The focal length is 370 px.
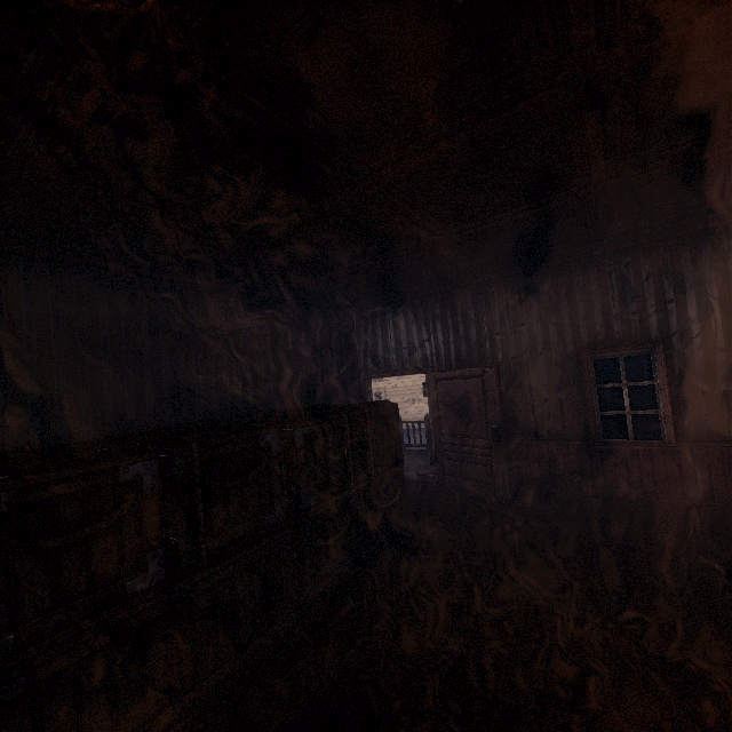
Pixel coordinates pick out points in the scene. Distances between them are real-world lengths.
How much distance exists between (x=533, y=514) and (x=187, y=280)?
594cm

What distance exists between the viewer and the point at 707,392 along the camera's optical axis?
5059 millimetres

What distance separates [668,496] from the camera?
17.3 feet

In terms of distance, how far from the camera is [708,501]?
16.5 ft

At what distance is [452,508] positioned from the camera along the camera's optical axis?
5.82 meters

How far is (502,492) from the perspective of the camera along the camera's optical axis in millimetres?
6047

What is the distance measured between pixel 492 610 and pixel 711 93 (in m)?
4.40

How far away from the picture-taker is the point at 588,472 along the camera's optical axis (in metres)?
5.84

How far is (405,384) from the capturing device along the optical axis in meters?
21.0

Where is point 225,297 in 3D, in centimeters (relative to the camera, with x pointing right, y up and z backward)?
(-219, 106, -571)

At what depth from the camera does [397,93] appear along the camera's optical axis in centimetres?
237

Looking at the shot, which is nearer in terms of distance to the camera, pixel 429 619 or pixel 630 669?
pixel 630 669

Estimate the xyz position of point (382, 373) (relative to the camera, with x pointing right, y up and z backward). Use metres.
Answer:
(0.36, -0.16, -7.95)

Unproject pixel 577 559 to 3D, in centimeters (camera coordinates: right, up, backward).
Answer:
(227, -209, -394)

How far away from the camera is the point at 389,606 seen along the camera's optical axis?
3.44 metres

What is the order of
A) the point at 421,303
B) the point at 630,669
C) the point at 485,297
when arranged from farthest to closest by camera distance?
the point at 421,303, the point at 485,297, the point at 630,669

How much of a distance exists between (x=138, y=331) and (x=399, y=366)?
4.82 m

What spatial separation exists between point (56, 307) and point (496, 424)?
20.1 feet

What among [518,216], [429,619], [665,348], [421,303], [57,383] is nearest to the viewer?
[429,619]

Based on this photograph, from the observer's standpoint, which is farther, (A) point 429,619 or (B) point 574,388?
(B) point 574,388

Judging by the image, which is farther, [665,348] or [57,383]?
[665,348]

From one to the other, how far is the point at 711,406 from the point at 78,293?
818 centimetres

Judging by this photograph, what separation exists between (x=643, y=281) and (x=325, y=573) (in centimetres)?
590
